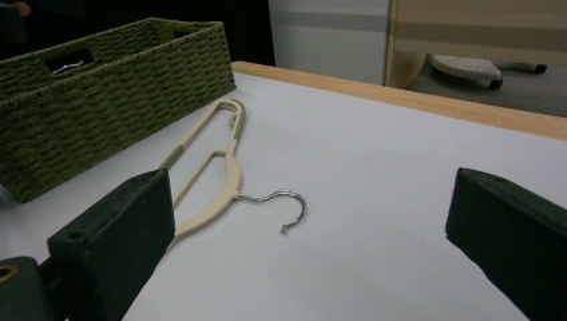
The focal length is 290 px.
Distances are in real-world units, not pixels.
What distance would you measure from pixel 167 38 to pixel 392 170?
555mm

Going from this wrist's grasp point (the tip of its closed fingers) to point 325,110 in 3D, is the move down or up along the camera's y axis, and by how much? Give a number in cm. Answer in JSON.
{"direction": "up", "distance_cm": 8.5}

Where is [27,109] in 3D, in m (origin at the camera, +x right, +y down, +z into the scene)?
(-0.300, -0.060, 0.339)

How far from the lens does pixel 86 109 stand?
0.382 metres

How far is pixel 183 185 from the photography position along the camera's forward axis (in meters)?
0.350

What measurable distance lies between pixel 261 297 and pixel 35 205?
326 mm

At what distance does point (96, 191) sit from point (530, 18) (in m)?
1.460

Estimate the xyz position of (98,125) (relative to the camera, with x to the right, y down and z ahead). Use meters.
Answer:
(-0.256, -0.049, 0.400)

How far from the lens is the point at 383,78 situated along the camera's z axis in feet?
4.996

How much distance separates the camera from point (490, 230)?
0.251 feet

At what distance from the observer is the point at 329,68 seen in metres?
1.687

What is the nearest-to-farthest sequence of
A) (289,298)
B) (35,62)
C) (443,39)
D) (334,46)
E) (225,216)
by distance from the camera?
(289,298)
(225,216)
(35,62)
(443,39)
(334,46)

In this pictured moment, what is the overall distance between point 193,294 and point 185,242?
5.8cm

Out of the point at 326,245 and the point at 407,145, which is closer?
the point at 326,245

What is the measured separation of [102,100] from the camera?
1.298 feet

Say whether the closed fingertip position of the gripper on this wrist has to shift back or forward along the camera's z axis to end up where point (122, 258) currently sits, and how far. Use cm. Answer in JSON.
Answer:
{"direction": "back", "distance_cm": 4.6}

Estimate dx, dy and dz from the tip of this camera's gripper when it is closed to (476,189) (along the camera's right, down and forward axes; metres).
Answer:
(0.045, 0.001, -0.033)

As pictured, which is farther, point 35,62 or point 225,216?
point 35,62

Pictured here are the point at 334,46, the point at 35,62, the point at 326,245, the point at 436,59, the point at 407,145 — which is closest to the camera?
the point at 326,245

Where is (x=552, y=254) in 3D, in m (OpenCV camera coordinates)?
(0.058, 0.020, 0.062)

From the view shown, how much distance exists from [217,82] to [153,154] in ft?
0.609

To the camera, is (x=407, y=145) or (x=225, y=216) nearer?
(x=225, y=216)

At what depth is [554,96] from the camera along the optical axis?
58.57 inches

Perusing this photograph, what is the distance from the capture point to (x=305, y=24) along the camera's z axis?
1628 millimetres

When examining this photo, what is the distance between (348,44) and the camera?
1539 millimetres

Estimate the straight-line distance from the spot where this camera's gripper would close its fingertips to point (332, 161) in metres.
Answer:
0.250

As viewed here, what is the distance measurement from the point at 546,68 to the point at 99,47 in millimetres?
2258
